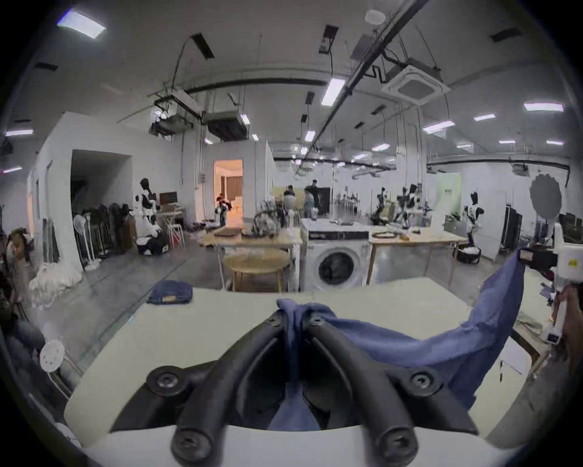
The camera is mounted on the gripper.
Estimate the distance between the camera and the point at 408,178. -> 17.3 ft
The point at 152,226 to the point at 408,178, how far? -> 25.7 ft
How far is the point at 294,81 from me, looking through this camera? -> 9.1 ft
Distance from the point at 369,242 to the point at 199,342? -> 5.0 ft
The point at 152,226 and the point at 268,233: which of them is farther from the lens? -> the point at 152,226
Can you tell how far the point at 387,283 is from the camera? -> 3.5 ft
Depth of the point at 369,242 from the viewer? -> 5.0 ft
